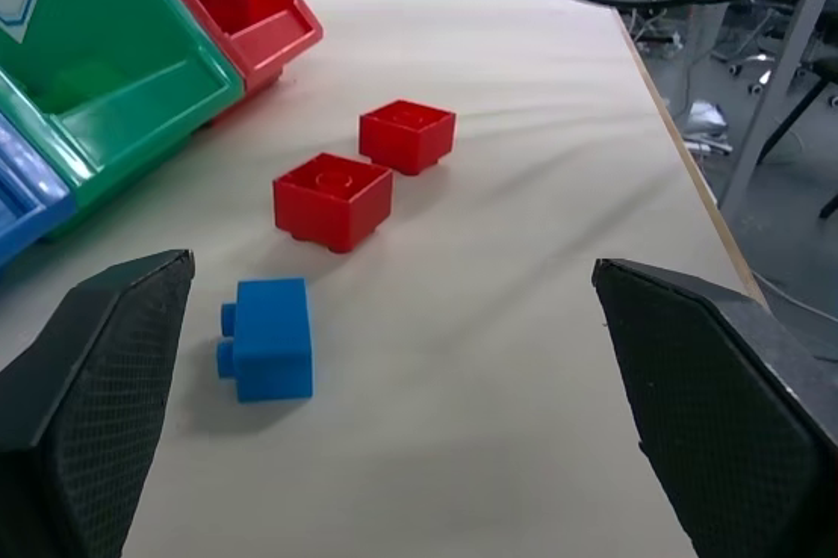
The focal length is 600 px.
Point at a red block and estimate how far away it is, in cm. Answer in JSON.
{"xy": [332, 200], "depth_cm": 20.3}
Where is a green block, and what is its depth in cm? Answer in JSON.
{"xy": [76, 79], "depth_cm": 28.7}
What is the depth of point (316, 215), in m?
0.210
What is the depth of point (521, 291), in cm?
19.7
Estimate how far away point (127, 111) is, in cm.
22.0
